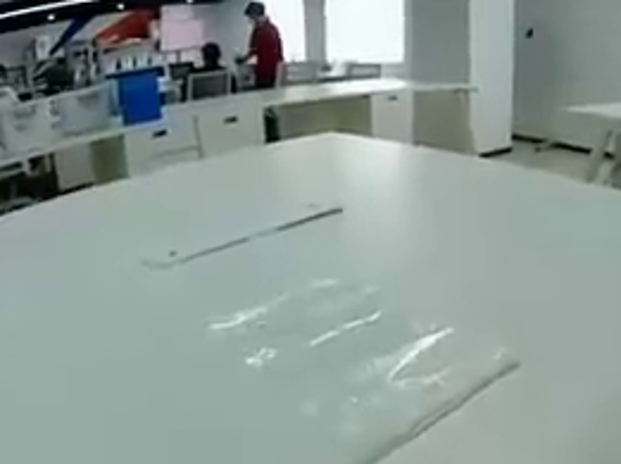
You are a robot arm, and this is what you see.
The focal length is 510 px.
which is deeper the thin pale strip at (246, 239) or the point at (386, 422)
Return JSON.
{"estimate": "thin pale strip at (246, 239)"}
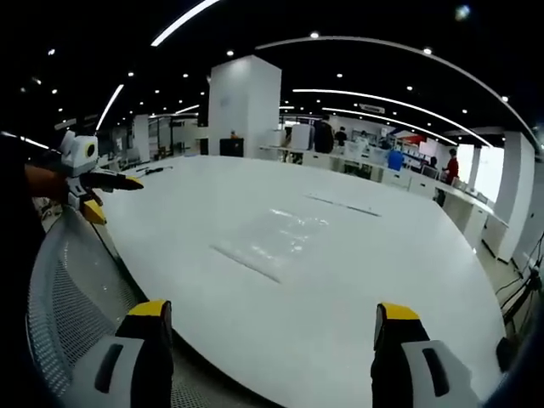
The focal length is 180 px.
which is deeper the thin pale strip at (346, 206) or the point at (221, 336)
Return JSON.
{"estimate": "thin pale strip at (346, 206)"}
